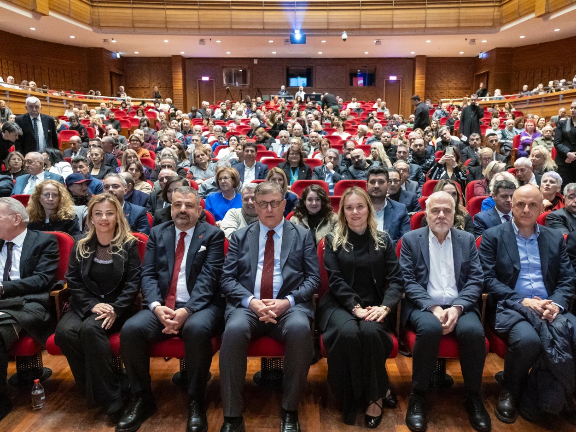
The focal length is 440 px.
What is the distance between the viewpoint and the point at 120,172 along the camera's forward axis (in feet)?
12.2

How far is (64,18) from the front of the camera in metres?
10.9

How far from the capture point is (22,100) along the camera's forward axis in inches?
377

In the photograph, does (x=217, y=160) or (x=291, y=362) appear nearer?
(x=291, y=362)

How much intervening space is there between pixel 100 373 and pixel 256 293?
0.76 m

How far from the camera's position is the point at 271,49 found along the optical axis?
14.0 metres

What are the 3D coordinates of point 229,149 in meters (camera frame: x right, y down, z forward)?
(-0.76, -0.86, 5.72)

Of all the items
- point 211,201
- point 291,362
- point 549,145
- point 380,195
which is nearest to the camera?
point 291,362

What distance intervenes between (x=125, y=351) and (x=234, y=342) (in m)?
0.48

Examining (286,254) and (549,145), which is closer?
(286,254)

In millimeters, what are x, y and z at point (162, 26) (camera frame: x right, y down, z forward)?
(-3348, -5065, 11904)

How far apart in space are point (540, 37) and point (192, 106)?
1095 centimetres

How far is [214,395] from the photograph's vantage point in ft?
7.02

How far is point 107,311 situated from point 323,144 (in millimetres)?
3784

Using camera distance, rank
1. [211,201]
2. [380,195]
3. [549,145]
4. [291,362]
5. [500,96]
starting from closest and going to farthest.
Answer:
[291,362] → [380,195] → [211,201] → [549,145] → [500,96]

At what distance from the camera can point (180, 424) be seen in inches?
75.9

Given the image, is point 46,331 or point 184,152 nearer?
point 46,331

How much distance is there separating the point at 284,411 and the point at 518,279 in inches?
49.8

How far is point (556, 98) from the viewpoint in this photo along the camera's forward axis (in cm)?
952

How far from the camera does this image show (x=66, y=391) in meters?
2.21

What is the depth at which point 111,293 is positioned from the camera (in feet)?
6.88

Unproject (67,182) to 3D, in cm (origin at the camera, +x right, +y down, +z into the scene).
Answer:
(-158, -24, 319)

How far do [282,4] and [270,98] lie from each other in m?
2.96
